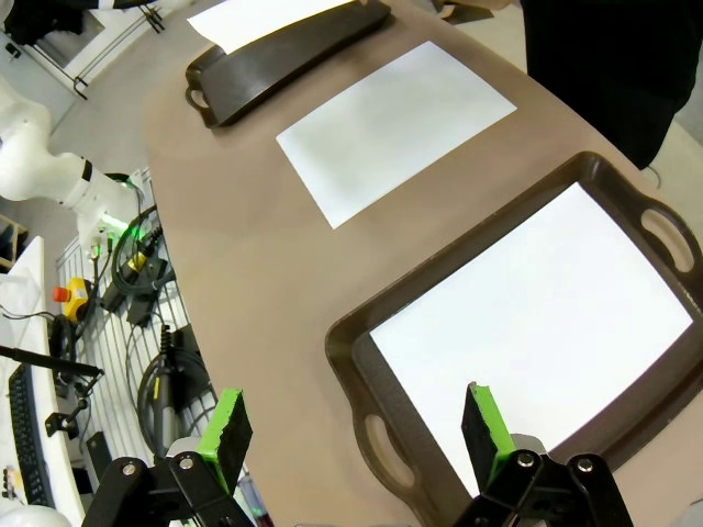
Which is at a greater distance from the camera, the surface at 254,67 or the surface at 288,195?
the surface at 254,67
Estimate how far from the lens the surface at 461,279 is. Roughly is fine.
42 centimetres
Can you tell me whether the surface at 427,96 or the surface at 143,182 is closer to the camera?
the surface at 427,96
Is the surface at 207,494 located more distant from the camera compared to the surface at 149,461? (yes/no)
no
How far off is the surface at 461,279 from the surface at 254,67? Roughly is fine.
58 centimetres
